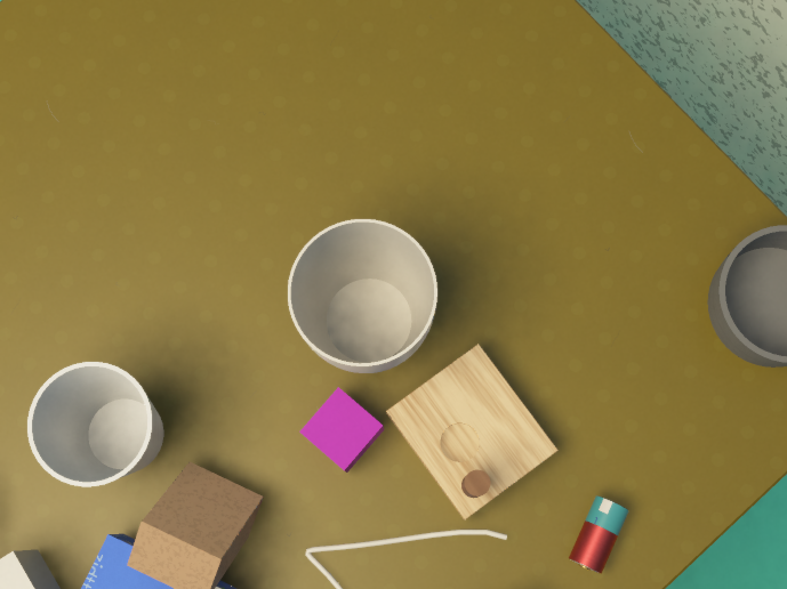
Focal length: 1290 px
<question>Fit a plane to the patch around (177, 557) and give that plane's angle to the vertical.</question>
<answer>54 degrees</answer>
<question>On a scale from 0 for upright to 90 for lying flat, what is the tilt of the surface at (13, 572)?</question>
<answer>90 degrees</answer>
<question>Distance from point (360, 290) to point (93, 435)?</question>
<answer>23 cm</answer>
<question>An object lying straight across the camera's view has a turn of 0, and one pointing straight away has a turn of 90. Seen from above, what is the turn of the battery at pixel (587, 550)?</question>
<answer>65 degrees</answer>
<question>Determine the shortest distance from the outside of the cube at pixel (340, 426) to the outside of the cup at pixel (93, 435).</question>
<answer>10 cm</answer>
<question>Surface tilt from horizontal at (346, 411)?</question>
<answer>0 degrees</answer>
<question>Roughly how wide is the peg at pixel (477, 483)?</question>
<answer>2 cm</answer>
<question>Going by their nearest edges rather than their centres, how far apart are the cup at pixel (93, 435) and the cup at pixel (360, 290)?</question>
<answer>11 cm</answer>
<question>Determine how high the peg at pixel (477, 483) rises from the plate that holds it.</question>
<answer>6 cm</answer>
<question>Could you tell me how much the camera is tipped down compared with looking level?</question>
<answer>80 degrees</answer>
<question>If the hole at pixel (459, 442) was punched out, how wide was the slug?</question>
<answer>3 cm</answer>
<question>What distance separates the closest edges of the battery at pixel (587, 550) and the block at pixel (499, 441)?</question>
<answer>4 cm</answer>
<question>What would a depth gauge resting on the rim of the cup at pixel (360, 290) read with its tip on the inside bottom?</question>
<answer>12 cm</answer>
